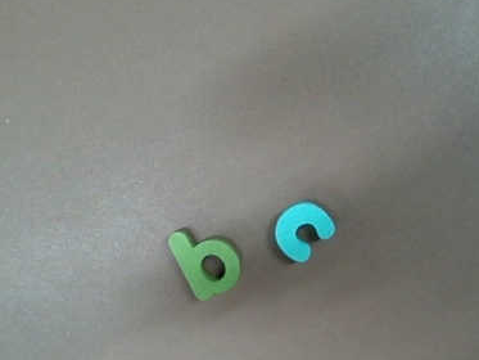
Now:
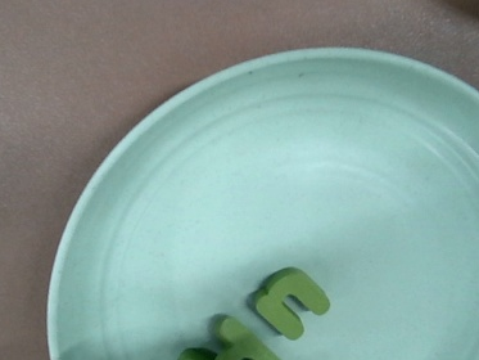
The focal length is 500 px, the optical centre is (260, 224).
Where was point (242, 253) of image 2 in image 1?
out of view
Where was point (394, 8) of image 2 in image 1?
out of view
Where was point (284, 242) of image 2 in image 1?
out of view
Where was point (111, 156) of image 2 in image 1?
out of view
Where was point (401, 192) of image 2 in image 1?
out of view
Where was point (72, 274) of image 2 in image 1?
out of view
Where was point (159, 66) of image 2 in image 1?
out of view
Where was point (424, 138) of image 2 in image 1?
out of view
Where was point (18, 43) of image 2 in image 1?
out of view
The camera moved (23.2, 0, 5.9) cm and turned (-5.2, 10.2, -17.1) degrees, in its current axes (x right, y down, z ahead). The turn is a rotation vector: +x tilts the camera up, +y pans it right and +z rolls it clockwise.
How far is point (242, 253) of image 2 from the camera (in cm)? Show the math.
Same point in image 1: out of view, so can't triangulate
Depth by eye ≈ 19.7 cm
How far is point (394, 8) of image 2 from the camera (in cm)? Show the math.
Same point in image 1: out of view, so can't triangulate
Depth by eye ≈ 18.5 cm
